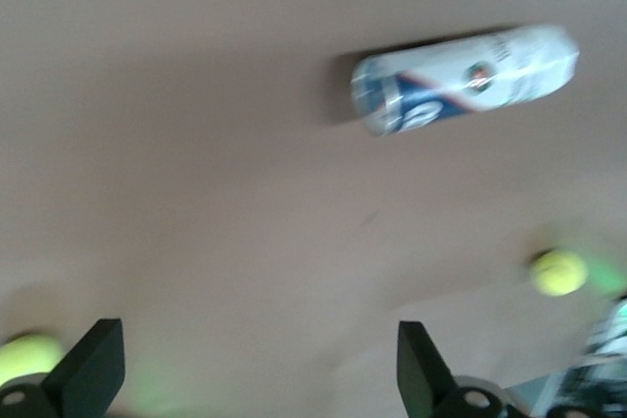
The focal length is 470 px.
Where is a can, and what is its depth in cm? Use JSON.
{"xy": [464, 78], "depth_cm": 43.1}
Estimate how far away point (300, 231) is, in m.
0.552
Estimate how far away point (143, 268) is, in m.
0.506
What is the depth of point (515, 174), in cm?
62.3
